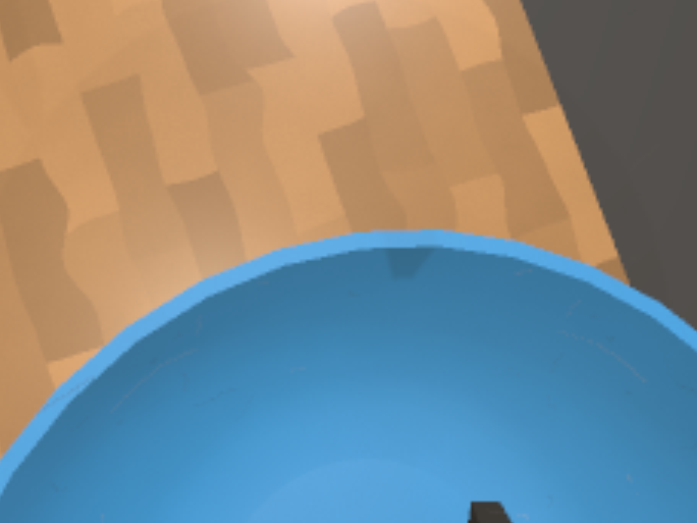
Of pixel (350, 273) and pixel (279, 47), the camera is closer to pixel (350, 273).
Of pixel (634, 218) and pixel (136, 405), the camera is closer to pixel (136, 405).
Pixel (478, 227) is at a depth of 179 millimetres.
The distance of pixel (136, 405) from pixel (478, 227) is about 95 millimetres.
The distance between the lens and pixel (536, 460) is 168 millimetres.
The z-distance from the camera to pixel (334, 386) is 158 millimetres.
